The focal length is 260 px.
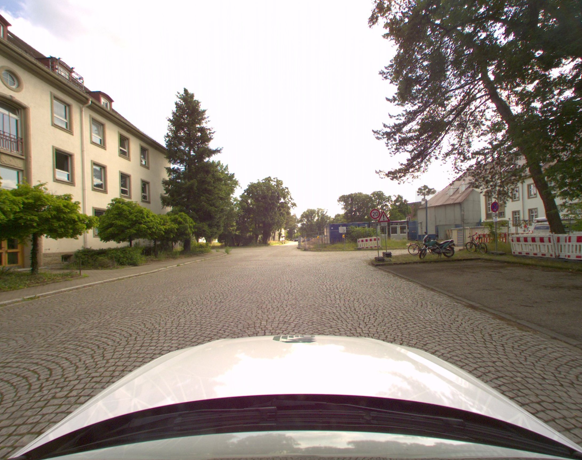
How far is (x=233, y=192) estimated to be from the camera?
53945mm

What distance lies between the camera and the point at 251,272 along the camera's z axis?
11.7 meters

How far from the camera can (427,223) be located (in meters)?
31.6

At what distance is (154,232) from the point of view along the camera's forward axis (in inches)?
742

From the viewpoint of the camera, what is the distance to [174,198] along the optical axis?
25.8 metres

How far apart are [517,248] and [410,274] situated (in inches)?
283

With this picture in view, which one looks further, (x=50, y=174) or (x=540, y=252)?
(x=50, y=174)

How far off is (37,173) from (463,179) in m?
29.7

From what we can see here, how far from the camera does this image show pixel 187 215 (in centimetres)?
2375

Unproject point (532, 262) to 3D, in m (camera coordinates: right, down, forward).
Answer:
(9.84, 1.33, 10.50)

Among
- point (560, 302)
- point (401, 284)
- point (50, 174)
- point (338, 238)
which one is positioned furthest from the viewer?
point (338, 238)

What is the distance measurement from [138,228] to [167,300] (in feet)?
42.9

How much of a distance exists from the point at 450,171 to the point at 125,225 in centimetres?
2396

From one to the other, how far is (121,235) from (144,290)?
11.3 metres

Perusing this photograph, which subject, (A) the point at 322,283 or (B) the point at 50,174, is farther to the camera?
(B) the point at 50,174

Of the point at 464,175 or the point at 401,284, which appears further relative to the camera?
the point at 464,175

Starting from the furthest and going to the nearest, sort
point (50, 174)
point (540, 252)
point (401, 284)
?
point (50, 174), point (540, 252), point (401, 284)

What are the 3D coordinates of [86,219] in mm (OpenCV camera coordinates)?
(-9511, -490, 12023)

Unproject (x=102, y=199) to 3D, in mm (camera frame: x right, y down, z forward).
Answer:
(-14855, -2362, 20449)

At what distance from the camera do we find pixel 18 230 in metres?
10.3

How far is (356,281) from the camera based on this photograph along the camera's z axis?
343 inches

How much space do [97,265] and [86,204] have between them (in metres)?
5.83

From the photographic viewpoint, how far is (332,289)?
7.40 meters
